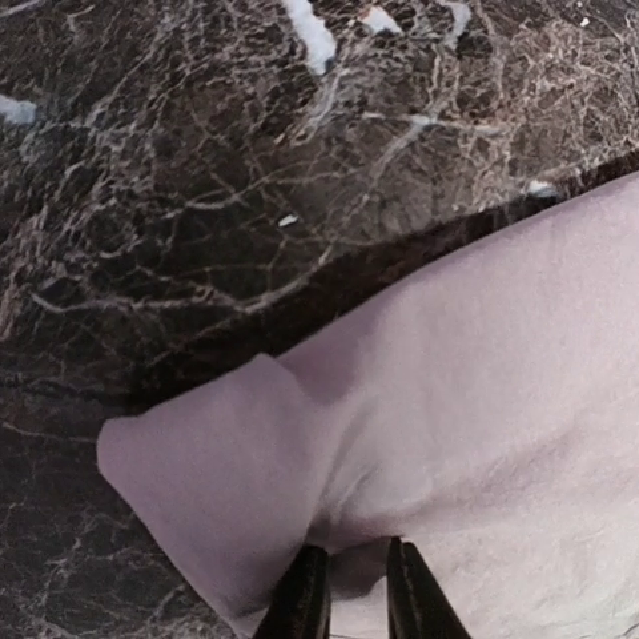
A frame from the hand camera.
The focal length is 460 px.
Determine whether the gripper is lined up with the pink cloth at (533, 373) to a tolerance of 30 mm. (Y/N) N
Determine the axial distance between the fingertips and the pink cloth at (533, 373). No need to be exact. Approximately 17 mm
